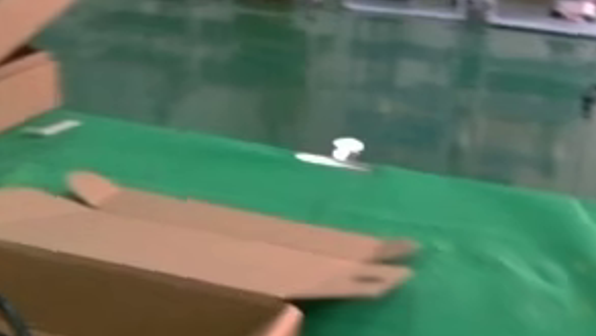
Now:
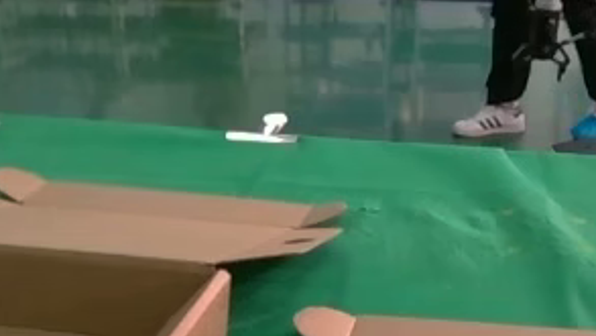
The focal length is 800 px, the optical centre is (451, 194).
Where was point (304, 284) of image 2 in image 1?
[368, 322]
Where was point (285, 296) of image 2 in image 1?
[349, 333]
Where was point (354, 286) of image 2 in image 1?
[420, 330]
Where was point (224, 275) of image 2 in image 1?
[294, 312]
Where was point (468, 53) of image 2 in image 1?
[533, 85]
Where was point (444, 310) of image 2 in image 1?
out of view
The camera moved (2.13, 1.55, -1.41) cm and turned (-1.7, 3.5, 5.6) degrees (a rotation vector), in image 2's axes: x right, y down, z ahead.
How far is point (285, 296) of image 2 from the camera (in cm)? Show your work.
In image 1: (349, 333)
Lens distortion: small
With the camera's turn undone = (349, 333) rotated by (1.7, -3.5, -5.6) degrees = (313, 322)
Disparity in x = 313 - 285 = 28 px
Pixels from centre = 313 - 451 = -138 px
Depth = (focal length × move right - pixels from centre × move ahead) / disparity = (800 × 2.13 - (-138) × (-1.41)) / 28 = (1704 - 194.58) / 28 = 1509.42 / 28 = 53.9 cm
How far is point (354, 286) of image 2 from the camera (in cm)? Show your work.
In image 1: (420, 330)
Lens distortion: small
With the camera's turn undone = (420, 330) rotated by (1.7, -3.5, -5.6) degrees = (383, 311)
Disparity in x = 383 - 354 = 29 px
Pixels from centre = 383 - 451 = -68 px
Depth = (focal length × move right - pixels from centre × move ahead) / disparity = (800 × 2.13 - (-68) × (-1.41)) / 29 = (1704 - 95.88) / 29 = 1608.12 / 29 = 55.5 cm
